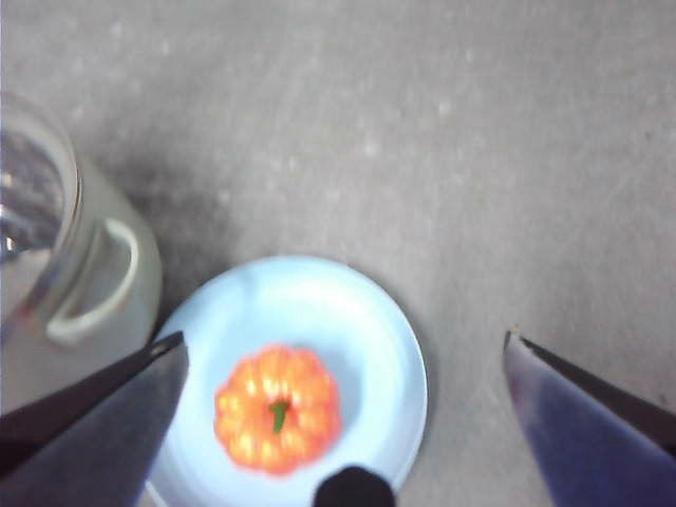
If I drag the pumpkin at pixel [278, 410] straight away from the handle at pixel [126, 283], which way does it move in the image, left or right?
right
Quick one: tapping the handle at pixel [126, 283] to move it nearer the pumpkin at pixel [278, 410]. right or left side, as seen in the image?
left
